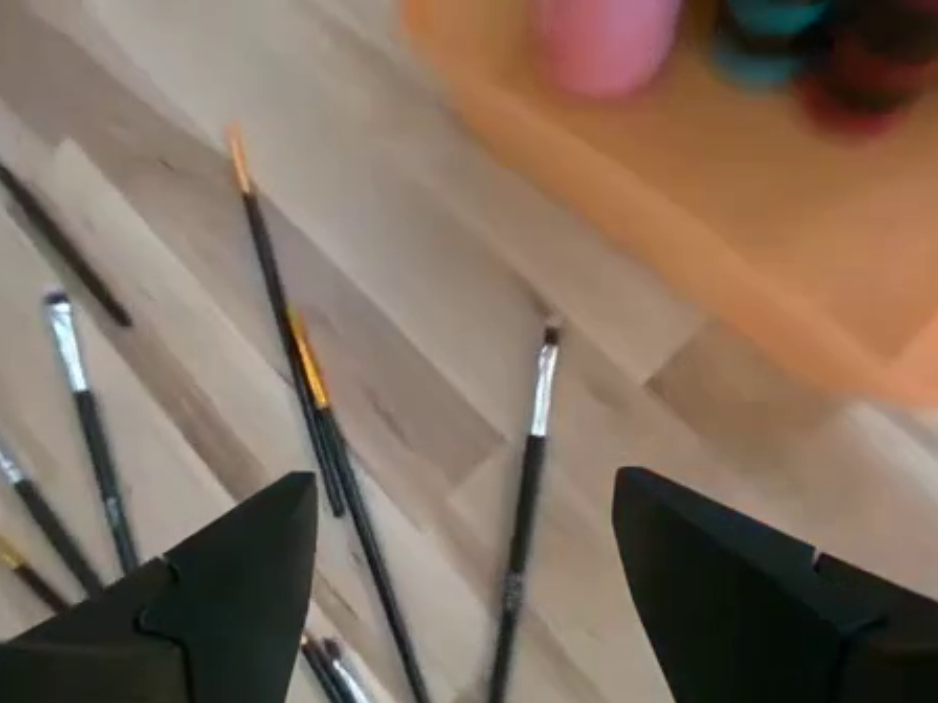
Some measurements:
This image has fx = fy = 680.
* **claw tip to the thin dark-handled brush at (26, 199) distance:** 278 mm
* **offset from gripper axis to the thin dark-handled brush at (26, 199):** 182 mm left, 25 mm up
